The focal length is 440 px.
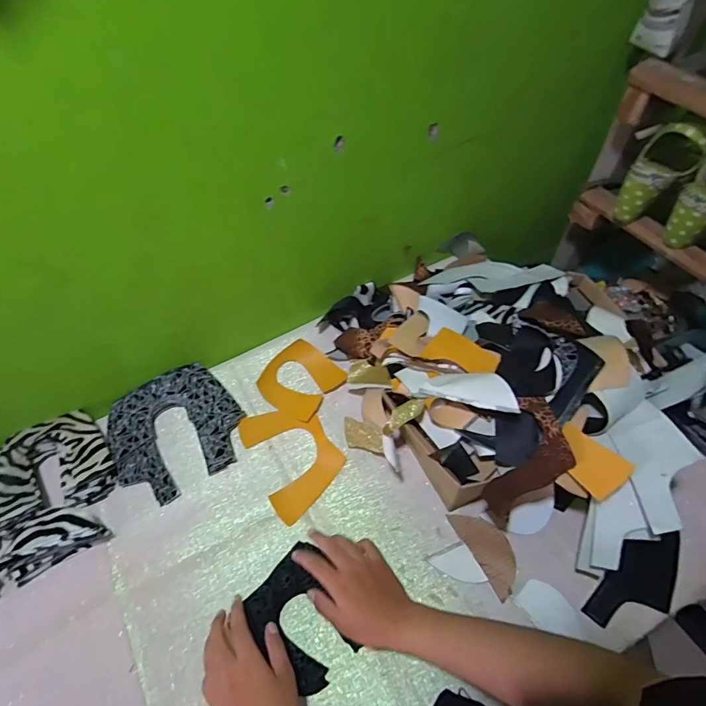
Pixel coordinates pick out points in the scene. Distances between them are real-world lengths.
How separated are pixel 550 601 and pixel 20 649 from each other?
0.66 meters

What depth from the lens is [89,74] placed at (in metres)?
0.39

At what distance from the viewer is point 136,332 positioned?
24.89 inches

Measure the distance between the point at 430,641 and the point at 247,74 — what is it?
2.000ft

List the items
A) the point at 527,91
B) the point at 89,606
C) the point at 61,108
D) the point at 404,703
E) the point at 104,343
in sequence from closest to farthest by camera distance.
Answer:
1. the point at 61,108
2. the point at 404,703
3. the point at 89,606
4. the point at 104,343
5. the point at 527,91

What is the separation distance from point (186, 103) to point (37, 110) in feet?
0.44

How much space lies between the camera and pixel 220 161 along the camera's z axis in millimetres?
504

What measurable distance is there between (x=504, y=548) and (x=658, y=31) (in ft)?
2.39

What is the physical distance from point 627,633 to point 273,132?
71.2 centimetres

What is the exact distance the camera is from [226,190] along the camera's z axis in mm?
529

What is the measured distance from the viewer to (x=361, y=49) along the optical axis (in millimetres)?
510

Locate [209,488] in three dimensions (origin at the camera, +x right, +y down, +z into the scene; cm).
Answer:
(-20.9, 19.7, 61.6)

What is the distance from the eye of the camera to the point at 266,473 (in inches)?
24.81

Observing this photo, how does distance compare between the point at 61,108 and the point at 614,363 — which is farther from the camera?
the point at 614,363

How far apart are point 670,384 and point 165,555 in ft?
2.18

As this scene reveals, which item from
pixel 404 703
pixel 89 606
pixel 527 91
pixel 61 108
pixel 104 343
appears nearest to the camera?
pixel 61 108

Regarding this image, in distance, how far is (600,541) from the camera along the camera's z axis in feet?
1.68

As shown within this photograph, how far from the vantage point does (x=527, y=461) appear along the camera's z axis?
517 mm

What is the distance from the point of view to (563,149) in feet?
2.72

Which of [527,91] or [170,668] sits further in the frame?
[527,91]

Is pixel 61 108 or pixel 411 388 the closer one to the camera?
pixel 61 108

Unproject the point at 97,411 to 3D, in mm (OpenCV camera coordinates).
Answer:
(-418, 96, 685)

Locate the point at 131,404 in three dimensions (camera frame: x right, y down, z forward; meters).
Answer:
(-0.351, 0.081, 0.666)
